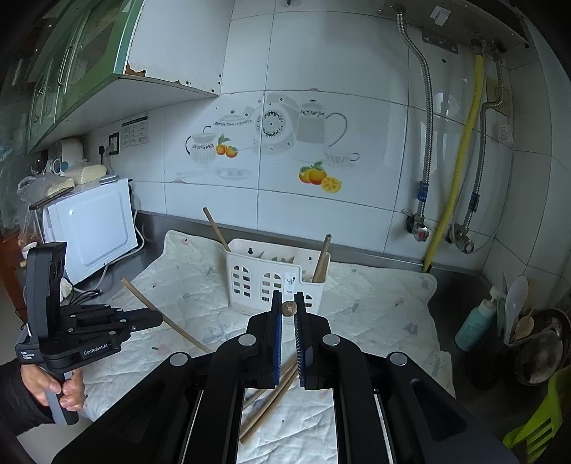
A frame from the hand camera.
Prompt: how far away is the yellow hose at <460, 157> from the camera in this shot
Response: 313 mm

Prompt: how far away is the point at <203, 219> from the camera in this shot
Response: 616 mm

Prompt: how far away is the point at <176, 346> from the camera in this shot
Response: 338 mm

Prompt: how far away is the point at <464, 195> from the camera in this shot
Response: 370 mm

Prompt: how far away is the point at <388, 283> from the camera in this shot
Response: 495 mm

